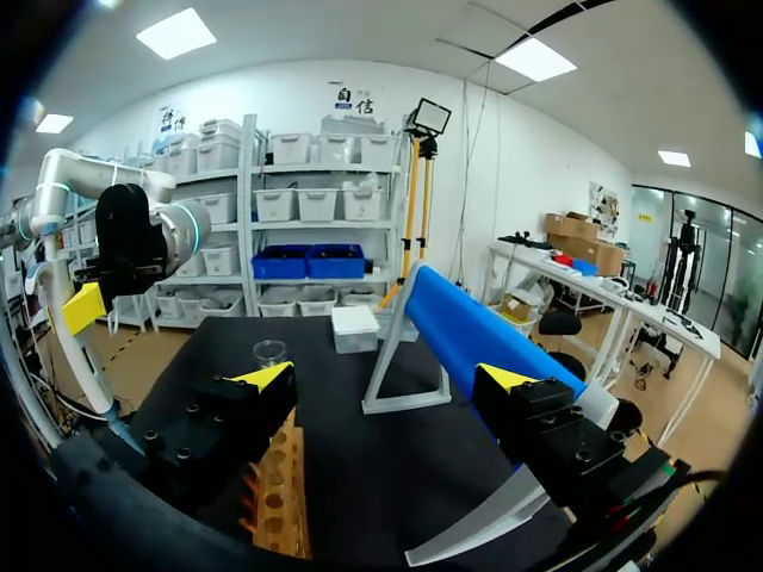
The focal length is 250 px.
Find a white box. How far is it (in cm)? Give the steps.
Position in the image: (316, 201)
Opposite edges: (317, 188), (317, 221)
Span in pixels = 221 - 188 = 33 px
Real span ≈ 22.6 cm
Depth = focal length × real span / span in pixels = 250 × 22.6 / 33 = 171.2 cm
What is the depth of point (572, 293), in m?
2.46
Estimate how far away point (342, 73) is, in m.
1.82
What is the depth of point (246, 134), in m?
1.41
